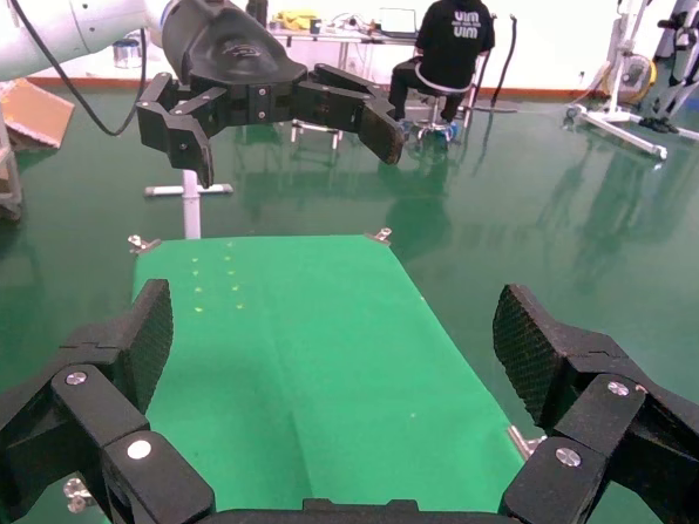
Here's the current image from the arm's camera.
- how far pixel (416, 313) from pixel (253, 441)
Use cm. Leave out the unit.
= 44
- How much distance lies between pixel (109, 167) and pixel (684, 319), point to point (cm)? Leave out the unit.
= 327
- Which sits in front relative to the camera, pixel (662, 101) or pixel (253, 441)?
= pixel (253, 441)
